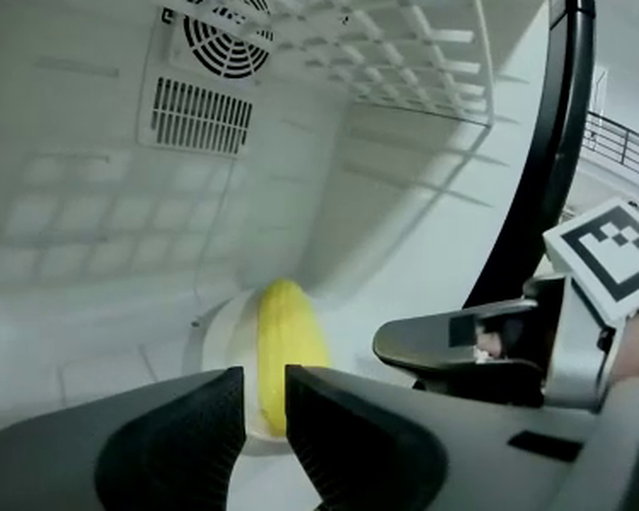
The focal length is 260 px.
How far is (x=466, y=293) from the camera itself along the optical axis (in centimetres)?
25.3

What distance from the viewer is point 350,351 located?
258 millimetres

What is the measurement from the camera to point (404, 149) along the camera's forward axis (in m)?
0.26

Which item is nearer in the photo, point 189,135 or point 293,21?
point 293,21

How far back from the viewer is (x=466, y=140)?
0.750ft

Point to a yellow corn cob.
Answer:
(285, 336)

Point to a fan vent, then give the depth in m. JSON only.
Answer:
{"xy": [215, 65], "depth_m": 0.150}

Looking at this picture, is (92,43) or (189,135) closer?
(92,43)

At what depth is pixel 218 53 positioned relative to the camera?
0.15 meters

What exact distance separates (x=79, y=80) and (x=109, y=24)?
41mm

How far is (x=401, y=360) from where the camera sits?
0.16m

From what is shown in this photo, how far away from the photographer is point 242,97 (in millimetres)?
190

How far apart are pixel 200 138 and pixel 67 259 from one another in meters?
0.14

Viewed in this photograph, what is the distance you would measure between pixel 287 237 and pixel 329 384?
9.56 inches

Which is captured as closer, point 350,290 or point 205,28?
point 205,28

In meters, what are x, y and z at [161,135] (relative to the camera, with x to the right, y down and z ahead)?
(-0.112, -0.089, 0.152)

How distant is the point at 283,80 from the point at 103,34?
0.519ft

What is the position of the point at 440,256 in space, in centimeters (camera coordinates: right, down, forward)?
(12.3, 0.1, 26.1)

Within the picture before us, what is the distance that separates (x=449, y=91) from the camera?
171mm
